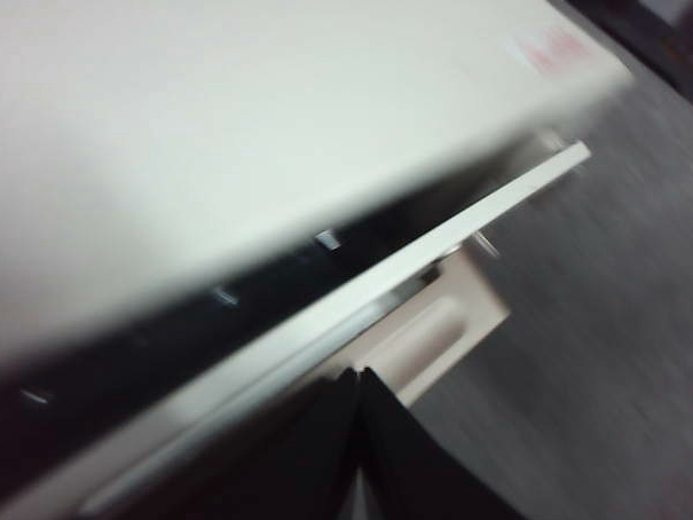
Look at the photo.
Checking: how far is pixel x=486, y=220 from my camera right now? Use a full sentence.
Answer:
The z-distance from the camera to pixel x=486, y=220 is 15.9 centimetres.
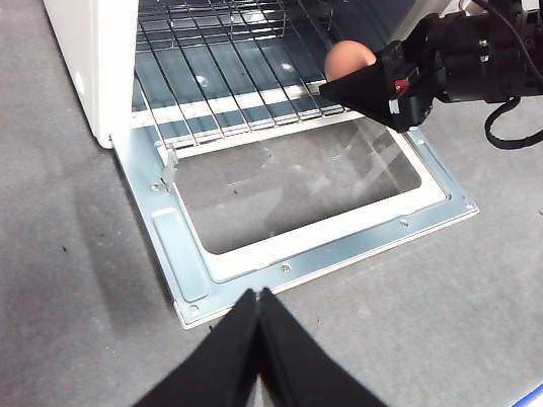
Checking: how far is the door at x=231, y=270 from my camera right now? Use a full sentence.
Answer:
The z-distance from the camera to the door at x=231, y=270 is 35.3 centimetres.
